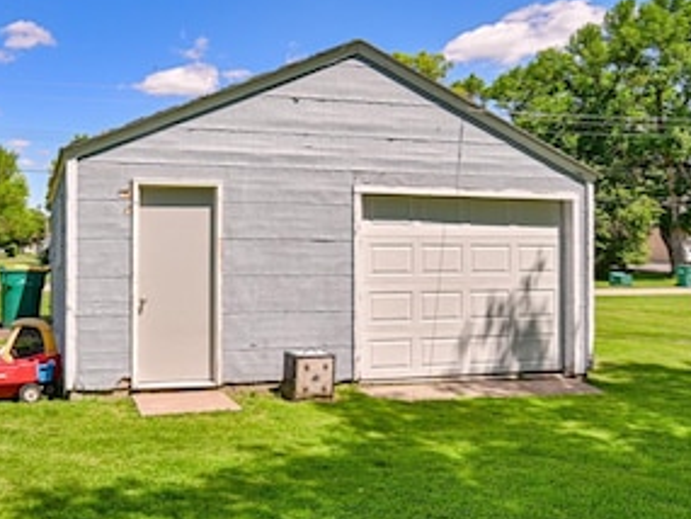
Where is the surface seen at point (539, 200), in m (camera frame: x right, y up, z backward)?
(2.23, 0.75, -8.55)

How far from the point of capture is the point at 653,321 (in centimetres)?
1579

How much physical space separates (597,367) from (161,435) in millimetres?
6578

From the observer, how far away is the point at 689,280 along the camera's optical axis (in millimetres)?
28019

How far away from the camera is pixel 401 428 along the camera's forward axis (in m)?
6.06

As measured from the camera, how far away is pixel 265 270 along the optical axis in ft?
23.0

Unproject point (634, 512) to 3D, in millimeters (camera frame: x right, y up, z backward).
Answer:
(1675, -1549, -4453)

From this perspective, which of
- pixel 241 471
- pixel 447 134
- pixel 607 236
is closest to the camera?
pixel 241 471

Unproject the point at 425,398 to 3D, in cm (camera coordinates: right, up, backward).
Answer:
(75, -149, -724)

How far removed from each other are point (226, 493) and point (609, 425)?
13.2 ft

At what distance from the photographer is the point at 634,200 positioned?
30.1 meters

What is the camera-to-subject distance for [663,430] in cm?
660

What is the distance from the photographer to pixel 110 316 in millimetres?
6292

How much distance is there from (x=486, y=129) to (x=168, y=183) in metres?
3.94

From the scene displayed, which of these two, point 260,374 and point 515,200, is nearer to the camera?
point 260,374

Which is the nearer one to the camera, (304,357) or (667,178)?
(304,357)

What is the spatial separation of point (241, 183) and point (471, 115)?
2.96 m

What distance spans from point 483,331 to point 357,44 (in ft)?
12.3

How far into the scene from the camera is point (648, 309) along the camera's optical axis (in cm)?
1859

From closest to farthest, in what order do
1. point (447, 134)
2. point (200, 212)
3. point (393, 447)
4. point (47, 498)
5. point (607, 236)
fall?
point (47, 498), point (393, 447), point (200, 212), point (447, 134), point (607, 236)

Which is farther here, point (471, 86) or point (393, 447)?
point (471, 86)

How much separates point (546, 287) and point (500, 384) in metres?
1.42

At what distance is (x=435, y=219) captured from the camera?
8.01 m
